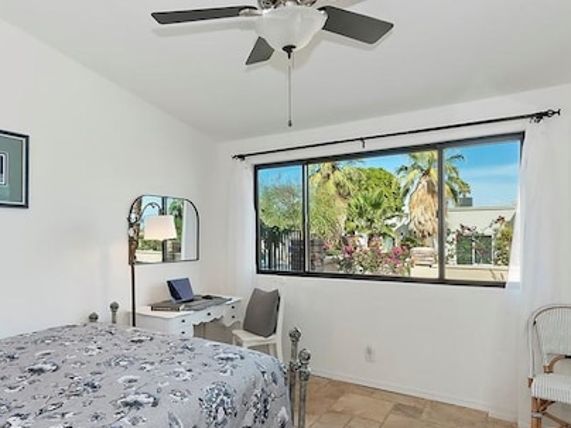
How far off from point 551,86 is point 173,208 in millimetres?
2981

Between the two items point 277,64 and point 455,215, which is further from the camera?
point 455,215

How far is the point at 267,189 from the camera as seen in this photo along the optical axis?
13.6 feet

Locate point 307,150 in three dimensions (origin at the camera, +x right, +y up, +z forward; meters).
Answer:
(0.18, 0.57, 3.78)

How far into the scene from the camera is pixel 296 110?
339 cm

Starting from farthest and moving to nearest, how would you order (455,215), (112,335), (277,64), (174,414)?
1. (455,215)
2. (277,64)
3. (112,335)
4. (174,414)

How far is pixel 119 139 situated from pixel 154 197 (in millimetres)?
577

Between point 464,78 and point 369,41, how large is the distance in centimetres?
130

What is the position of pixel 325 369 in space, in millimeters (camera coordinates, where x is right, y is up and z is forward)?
(347, -1402, 3636)

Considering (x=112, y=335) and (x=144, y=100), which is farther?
(x=144, y=100)

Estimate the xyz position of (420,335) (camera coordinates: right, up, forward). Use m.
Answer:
(1.05, -0.97, 3.30)

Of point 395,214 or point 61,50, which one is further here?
point 395,214

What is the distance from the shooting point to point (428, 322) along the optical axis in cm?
328

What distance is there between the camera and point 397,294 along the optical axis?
3394 mm

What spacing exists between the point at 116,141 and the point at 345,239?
84.0 inches

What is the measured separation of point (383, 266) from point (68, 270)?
252 cm

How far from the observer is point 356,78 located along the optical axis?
2897mm

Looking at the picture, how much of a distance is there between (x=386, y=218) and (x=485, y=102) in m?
1.10

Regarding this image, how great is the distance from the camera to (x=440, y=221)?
3.36m

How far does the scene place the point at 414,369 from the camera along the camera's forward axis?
10.9 ft

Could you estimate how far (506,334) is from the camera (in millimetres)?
3006

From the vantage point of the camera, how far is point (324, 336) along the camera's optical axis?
365 centimetres

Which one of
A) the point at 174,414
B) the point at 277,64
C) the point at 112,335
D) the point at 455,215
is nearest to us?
the point at 174,414
